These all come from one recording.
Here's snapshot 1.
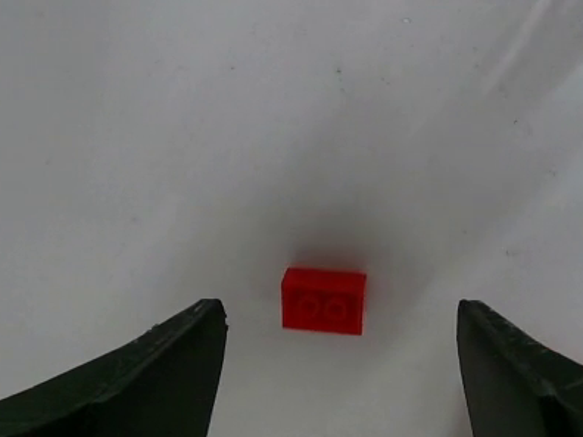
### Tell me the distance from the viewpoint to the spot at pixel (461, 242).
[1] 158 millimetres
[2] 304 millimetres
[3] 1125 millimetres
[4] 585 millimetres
1

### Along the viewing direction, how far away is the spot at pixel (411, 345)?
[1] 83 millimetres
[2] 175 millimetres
2

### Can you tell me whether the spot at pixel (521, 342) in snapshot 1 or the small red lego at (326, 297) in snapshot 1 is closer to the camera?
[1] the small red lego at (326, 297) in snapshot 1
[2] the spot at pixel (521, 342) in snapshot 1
2

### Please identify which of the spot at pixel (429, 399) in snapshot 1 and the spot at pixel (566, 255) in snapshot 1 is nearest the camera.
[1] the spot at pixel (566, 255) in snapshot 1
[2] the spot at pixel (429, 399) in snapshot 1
1

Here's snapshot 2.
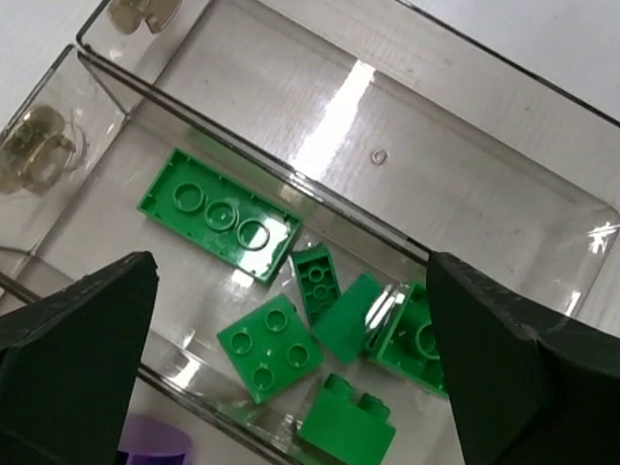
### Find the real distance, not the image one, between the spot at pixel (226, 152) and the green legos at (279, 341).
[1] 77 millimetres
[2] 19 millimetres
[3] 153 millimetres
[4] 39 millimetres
1

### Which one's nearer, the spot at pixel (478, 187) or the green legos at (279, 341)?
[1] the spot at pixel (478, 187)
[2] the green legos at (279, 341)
2

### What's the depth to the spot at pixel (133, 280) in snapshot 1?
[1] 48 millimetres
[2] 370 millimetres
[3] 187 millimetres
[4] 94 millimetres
3

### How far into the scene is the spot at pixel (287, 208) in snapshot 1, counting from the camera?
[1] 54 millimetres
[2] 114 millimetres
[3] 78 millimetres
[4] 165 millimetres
4

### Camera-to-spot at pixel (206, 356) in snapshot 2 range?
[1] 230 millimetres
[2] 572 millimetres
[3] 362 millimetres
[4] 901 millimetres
1

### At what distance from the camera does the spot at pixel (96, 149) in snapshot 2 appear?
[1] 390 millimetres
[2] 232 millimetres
2

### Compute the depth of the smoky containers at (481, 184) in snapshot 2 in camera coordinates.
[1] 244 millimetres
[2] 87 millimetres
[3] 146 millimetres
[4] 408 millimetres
1

